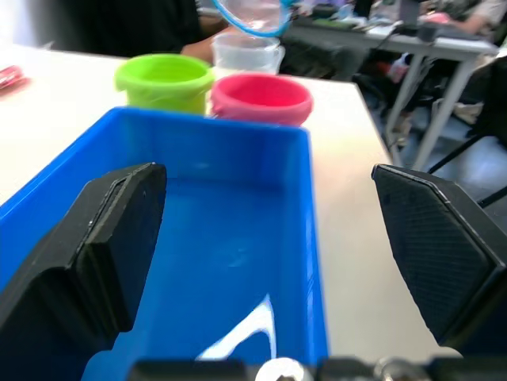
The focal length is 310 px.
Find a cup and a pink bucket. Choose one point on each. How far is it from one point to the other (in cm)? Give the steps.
Cup: pixel (263, 59), depth ≈ 45.1 cm
Pink bucket: pixel (257, 93), depth ≈ 39.0 cm
Offset in the image plane ≈ 6.9 cm
Depth offset = 45.1 − 39.0 = 6.1 cm
Distance = √(offset in the image plane² + depth offset²) = √(6.9² + 6.1²) = 9.2 cm
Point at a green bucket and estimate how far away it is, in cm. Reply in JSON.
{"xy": [150, 71], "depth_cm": 39.9}
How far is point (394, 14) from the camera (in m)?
1.23
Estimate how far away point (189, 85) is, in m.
0.34
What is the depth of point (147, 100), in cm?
32.9
